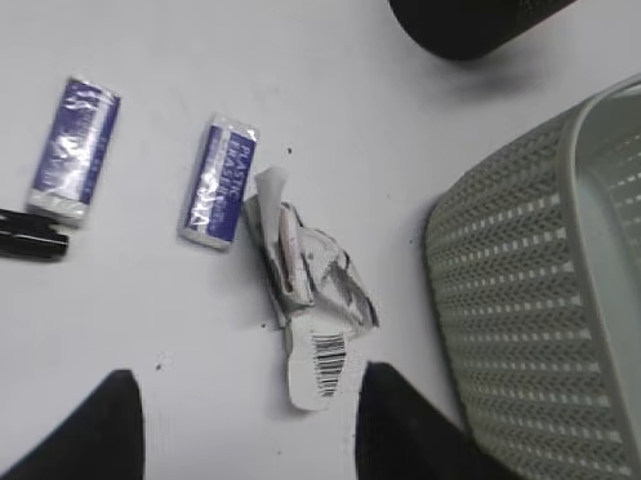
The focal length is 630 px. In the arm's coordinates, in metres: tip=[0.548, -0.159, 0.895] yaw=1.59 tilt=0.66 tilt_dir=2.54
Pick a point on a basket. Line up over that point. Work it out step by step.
Basket: at (548, 241)
Going straight down, the gripper lands at: (116, 387)
Gap right in the image ≈ 0.121 m
Gap up in the image ≈ 0.047 m
Image right, in the arm's axes = (cos(yaw), sin(yaw)) = (cos(1.59), sin(1.59)) = (-0.019, 1.000)
Image up, in the arm's axes = (-sin(yaw), cos(yaw)) = (-1.000, -0.019)
Move = gap right * image right + gap up * image up = 0.121 * (-0.019, 1.000) + 0.047 * (-1.000, -0.019) = (-0.049, 0.120) m
New position = tip + move = (0.548, -0.159) + (-0.049, 0.120) = (0.499, -0.039) m
Distance to move = sqrt((-0.049)^2 + 0.120^2) = 0.130 m
Lined up already (within 0.02 m)? 0.130 >= 0.02, so no
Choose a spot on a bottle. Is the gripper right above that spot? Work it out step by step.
Bottle: at (454, 29)
Going straight down, the gripper lands at: (116, 387)
Gap right in the image ≈ 0.146 m
Gap up in the image ≈ 0.155 m
Image right, in the arm's axes = (cos(yaw), sin(yaw)) = (cos(1.59), sin(1.59)) = (-0.019, 1.000)
Image up, in the arm's axes = (-sin(yaw), cos(yaw)) = (-1.000, -0.019)
Move = gap right * image right + gap up * image up = 0.146 * (-0.019, 1.000) + 0.155 * (-1.000, -0.019) = (-0.158, 0.143) m
New position = tip + move = (0.548, -0.159) + (-0.158, 0.143) = (0.390, -0.016) m
Distance to move = sqrt((-0.158)^2 + 0.143^2) = 0.213 m
Lined up (within 0.02 m)? 0.213 >= 0.02, so no
